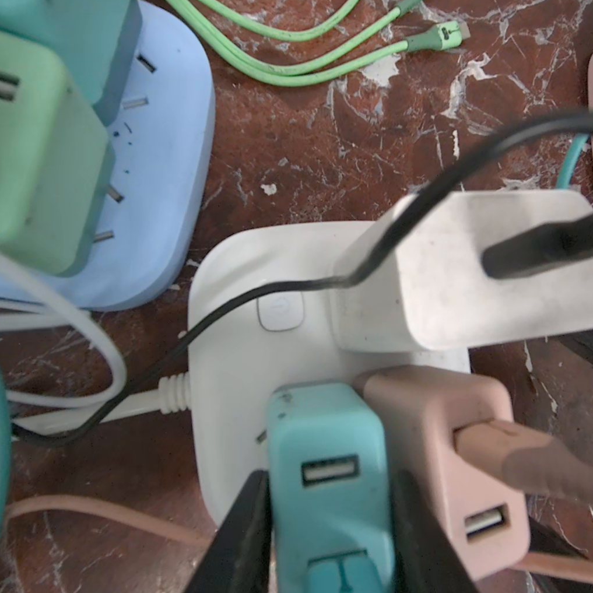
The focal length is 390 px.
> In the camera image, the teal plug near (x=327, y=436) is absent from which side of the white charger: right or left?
right
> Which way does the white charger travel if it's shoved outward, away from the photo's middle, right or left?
right
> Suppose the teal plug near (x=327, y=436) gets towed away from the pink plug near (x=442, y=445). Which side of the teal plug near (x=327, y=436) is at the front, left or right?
left
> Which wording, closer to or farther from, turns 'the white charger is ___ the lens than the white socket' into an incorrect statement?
farther from
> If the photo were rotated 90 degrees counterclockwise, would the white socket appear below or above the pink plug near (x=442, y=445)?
below
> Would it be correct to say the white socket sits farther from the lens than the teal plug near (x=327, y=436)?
yes
